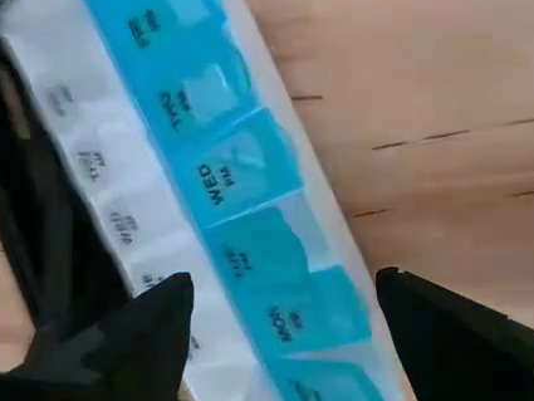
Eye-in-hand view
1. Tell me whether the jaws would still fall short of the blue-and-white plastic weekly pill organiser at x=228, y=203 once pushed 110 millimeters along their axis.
no
